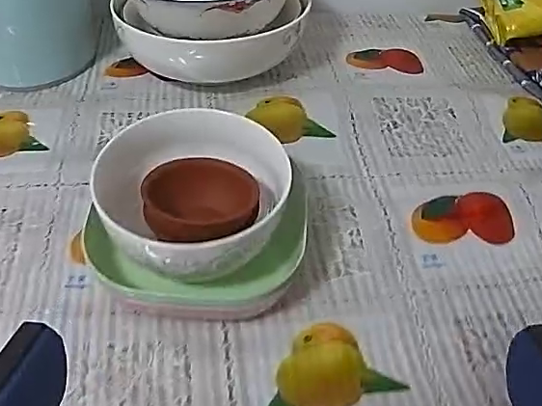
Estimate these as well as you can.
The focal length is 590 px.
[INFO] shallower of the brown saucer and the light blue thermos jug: The brown saucer.
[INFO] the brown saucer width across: 7 cm.
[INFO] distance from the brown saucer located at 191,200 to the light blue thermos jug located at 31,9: 28 cm.
